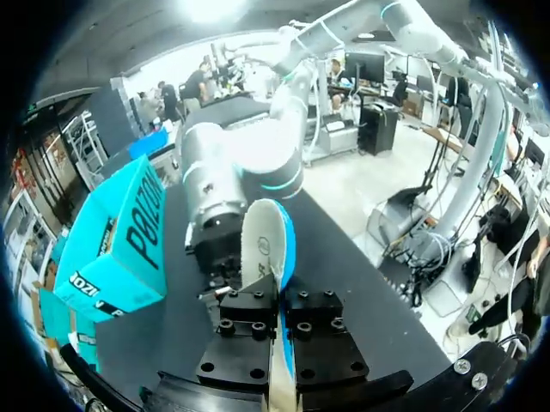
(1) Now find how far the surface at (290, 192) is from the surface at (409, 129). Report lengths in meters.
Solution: 3.786 meters
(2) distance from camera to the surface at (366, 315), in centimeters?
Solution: 22.6 centimeters
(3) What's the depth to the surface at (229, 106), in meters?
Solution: 1.406 meters
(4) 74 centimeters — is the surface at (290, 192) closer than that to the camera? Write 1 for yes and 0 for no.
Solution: 1
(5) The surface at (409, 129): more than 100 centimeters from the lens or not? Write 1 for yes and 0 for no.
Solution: 1
